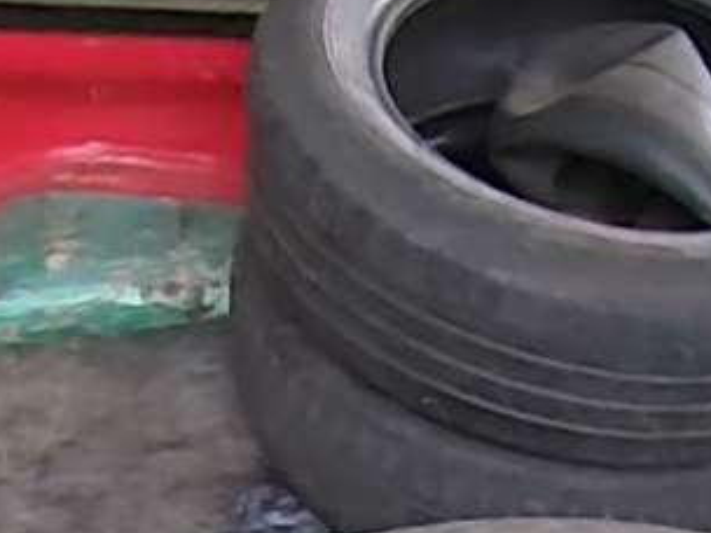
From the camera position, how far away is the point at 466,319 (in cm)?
90.1

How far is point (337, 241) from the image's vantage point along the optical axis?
3.121ft

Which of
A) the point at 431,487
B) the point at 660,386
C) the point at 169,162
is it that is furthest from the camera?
the point at 169,162

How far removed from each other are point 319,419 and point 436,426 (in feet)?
0.383

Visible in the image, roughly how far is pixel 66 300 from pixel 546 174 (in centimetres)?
47.6

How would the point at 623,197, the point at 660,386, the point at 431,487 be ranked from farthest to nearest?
the point at 623,197, the point at 431,487, the point at 660,386

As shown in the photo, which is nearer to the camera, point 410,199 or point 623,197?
point 410,199

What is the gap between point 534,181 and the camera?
3.930 ft

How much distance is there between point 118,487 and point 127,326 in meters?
0.192

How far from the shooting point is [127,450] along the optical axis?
1225 millimetres

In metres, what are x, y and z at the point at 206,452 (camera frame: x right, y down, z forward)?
(-0.134, 0.171, 1.243)

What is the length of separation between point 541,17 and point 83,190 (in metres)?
0.527

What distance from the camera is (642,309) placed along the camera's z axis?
861 mm

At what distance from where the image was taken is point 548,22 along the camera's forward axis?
58.13 inches

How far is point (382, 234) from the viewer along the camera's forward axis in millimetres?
919

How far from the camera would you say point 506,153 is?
1170 mm

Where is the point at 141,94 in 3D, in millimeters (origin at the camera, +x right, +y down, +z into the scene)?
(-214, -175, 1414)

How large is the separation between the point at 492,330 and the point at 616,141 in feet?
0.890

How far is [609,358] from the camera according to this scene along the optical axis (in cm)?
89.2

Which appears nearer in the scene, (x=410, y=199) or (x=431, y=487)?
(x=410, y=199)

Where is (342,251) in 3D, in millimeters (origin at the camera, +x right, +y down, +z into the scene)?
(-8, -10, 948)

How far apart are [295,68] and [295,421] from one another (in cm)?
28.3

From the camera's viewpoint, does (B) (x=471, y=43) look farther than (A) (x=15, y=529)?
Yes
